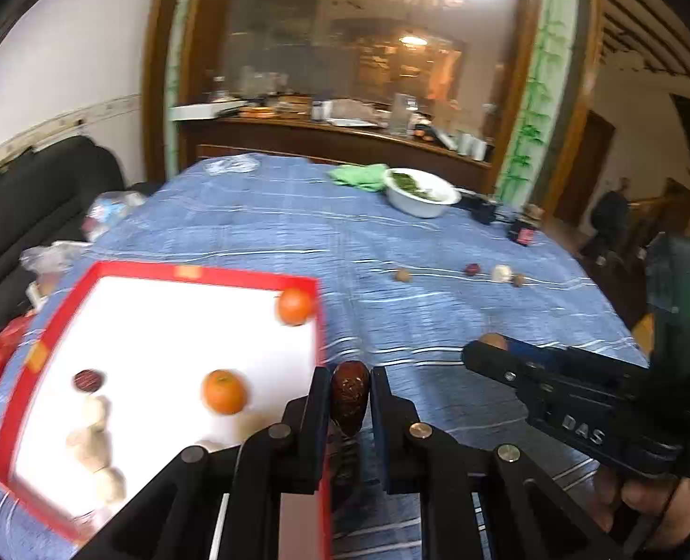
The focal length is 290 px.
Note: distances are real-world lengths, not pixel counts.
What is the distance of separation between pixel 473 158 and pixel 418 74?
38.5 centimetres

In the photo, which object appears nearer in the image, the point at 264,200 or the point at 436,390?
the point at 436,390

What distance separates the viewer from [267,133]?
84.5cm

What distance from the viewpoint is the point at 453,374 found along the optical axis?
0.234 meters

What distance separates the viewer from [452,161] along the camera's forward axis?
80.8 centimetres

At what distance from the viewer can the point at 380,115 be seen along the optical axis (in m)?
0.945

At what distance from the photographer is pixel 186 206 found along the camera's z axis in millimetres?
407

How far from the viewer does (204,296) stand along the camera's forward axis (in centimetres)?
25.8

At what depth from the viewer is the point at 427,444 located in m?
0.065

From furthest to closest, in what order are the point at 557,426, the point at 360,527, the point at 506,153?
1. the point at 506,153
2. the point at 360,527
3. the point at 557,426

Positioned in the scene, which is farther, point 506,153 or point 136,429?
point 506,153

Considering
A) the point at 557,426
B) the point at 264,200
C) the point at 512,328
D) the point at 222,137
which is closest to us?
the point at 557,426

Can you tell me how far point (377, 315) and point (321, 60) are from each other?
3.494 ft

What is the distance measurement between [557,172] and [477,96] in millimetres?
387

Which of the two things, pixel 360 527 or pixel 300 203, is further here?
pixel 300 203

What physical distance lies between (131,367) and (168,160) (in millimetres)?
1344

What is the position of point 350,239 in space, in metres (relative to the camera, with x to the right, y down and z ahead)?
(0.007, -0.052, 0.368)

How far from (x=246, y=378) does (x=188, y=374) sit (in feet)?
0.153

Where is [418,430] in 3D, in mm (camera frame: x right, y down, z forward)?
(20, 42, 71)

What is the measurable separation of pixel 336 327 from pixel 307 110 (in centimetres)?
90.7

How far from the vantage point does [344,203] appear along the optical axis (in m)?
0.496

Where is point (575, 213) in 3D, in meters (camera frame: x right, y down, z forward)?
(3.392, -1.066, 3.220)

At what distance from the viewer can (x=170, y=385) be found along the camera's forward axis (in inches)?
6.95
